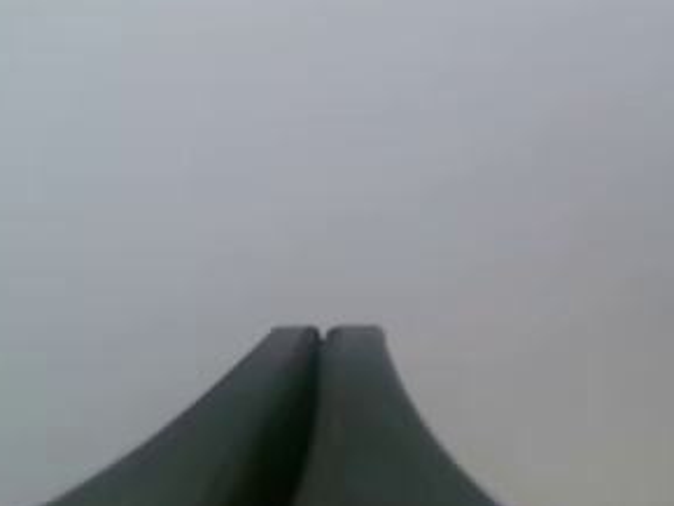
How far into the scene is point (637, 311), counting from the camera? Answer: Approx. 58.1 cm.
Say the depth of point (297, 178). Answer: Approx. 56.2 cm.
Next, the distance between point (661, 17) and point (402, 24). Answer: Approx. 15.8 cm.
